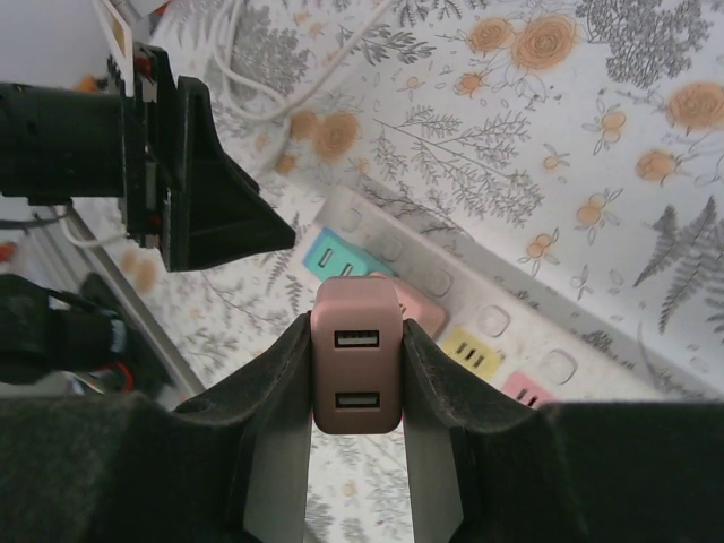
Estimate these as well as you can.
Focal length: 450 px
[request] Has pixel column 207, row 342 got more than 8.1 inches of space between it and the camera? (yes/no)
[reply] yes
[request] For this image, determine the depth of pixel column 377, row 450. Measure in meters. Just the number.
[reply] 0.311
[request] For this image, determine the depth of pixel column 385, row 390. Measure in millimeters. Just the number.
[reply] 129
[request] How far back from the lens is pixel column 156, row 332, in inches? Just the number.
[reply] 18.1
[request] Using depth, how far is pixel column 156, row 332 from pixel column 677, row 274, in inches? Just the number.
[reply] 17.6
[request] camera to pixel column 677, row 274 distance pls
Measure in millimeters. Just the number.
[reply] 242
